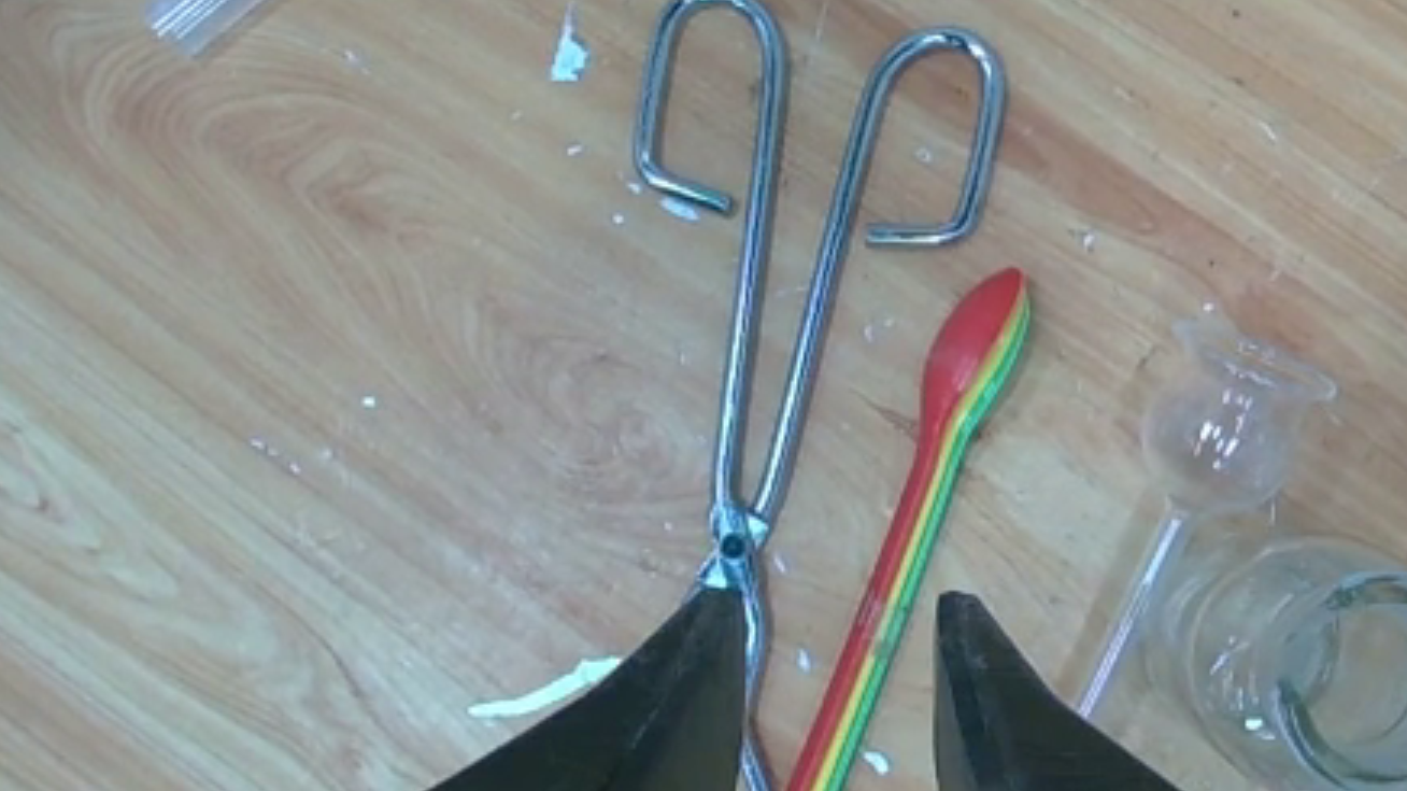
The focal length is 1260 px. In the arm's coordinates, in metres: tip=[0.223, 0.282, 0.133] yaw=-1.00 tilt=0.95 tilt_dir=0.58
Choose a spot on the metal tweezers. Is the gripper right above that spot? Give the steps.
Metal tweezers: at (740, 524)
Where the gripper would land: (864, 597)
Gap right in the picture ≈ -0.025 m
Gap up in the picture ≈ 0.015 m
Picture right, in the arm's axes = (cos(yaw), sin(yaw)) = (cos(-1.00), sin(-1.00)) = (0.540, -0.841)
Picture up, in the arm's axes = (-sin(yaw), cos(yaw)) = (0.841, 0.540)
Move = gap right × picture right + gap up × picture up = -0.025 × (0.540, -0.841) + 0.015 × (0.841, 0.540) = (-0.001, 0.029) m
Goal = tip + move = (0.223, 0.282) + (-0.001, 0.029) = (0.222, 0.311) m
Distance to move = √((-0.001)² + 0.029²) = 0.029 m
Lined up (within 0.02 m)? 0.029 ≥ 0.02, so no
